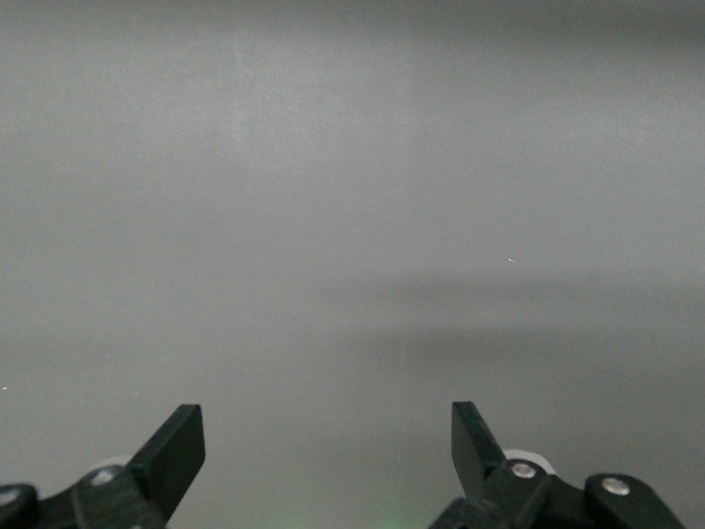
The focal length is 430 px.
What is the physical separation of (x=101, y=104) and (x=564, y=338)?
67.2cm

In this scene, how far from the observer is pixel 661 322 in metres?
0.58

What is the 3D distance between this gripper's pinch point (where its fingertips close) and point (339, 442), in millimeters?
491

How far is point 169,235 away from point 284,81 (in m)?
0.24

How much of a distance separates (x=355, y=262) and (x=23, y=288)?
44.9 cm

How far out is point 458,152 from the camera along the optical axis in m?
0.53

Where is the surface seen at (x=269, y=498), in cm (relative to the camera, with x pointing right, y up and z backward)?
(-13.1, -34.6, -63.9)

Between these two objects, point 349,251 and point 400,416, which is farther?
point 400,416

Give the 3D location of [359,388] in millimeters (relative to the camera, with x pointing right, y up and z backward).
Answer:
(5, -167, -599)

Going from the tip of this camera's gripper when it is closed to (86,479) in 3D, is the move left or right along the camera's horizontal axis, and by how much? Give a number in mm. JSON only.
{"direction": "left", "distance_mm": 55}

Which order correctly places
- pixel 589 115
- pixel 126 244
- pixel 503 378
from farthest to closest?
1. pixel 503 378
2. pixel 126 244
3. pixel 589 115

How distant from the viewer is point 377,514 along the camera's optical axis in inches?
25.31

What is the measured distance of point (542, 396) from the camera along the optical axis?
0.60 meters

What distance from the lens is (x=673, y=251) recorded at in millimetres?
557

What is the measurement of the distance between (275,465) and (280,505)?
69mm

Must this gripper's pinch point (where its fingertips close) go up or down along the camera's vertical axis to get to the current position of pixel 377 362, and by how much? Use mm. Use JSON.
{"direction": "down", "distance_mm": 66}

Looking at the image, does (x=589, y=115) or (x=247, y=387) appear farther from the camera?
(x=247, y=387)

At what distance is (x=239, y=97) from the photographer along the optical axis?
519mm

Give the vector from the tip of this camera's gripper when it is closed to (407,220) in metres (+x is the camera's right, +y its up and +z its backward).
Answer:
(0.076, 0.124, -0.386)

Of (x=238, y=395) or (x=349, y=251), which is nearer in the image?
(x=349, y=251)

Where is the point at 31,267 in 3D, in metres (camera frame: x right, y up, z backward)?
(-0.434, 0.003, -0.565)

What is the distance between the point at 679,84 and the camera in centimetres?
51.3

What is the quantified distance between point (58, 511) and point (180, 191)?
1.622 feet

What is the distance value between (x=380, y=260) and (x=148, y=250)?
0.31 meters

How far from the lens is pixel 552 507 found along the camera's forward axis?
0.10m

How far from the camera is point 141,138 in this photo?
530 millimetres

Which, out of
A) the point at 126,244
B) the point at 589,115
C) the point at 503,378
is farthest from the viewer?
the point at 503,378
